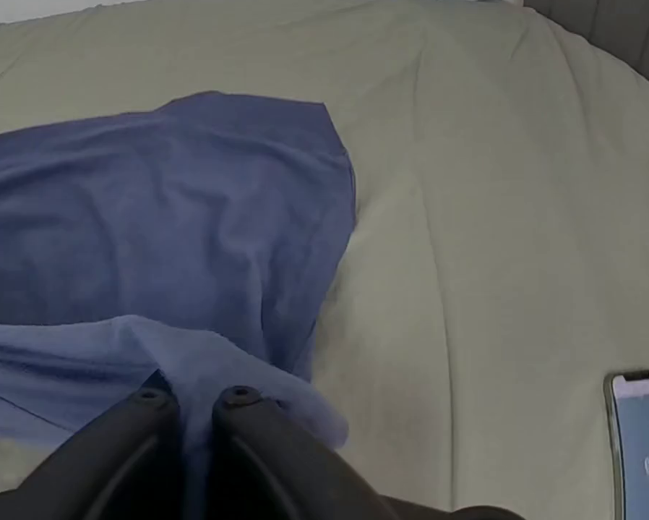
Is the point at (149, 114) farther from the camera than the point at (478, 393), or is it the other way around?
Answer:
The point at (149, 114), it's more distant.
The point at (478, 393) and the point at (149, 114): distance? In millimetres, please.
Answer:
397 millimeters or so.
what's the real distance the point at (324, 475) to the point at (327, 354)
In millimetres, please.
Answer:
It's about 207 millimeters.
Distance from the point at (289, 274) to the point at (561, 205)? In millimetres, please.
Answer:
Roughly 285 millimeters in a straight line.
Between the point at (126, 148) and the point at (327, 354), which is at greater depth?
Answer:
The point at (126, 148) is the farther one.
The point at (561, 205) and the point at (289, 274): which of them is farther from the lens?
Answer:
The point at (561, 205) sits farther back.
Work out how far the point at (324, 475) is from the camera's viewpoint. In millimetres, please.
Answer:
Estimated at 70 millimeters.
